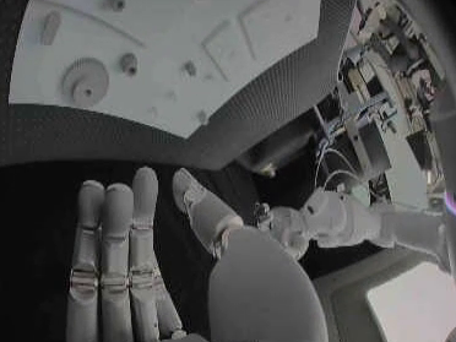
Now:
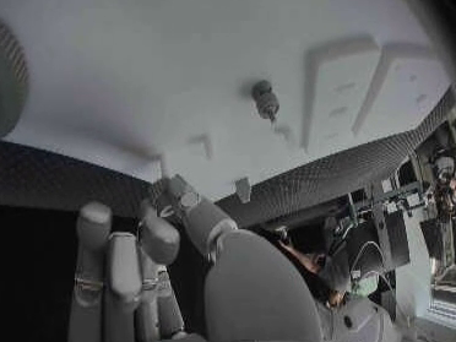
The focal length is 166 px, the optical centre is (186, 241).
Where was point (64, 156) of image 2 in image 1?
[109, 116]
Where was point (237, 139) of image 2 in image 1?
[187, 89]
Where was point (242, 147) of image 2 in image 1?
[192, 93]
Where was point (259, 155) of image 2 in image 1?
[203, 94]
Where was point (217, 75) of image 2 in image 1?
[170, 68]
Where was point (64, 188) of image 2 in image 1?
[104, 139]
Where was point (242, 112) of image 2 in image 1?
[184, 77]
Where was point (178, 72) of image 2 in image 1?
[156, 72]
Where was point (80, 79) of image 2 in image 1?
[123, 81]
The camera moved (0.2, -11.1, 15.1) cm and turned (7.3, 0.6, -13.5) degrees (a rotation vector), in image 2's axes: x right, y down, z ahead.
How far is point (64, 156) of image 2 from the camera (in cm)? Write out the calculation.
In image 1: (109, 116)
Lens distortion: too large to triangulate
Estimated depth ≈ 10.2 cm
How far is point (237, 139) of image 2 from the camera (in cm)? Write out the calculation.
In image 1: (187, 89)
Lens distortion: too large to triangulate
Estimated depth ≈ 13.3 cm
